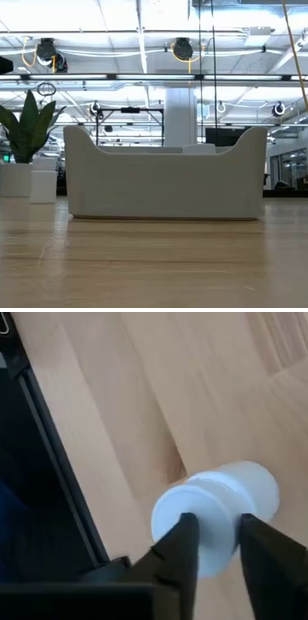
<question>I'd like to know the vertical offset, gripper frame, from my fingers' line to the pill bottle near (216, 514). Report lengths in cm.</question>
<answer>Roughly 0.9 cm up.</answer>
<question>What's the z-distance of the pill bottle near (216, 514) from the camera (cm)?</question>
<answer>Somewhere near 9.7 cm.</answer>
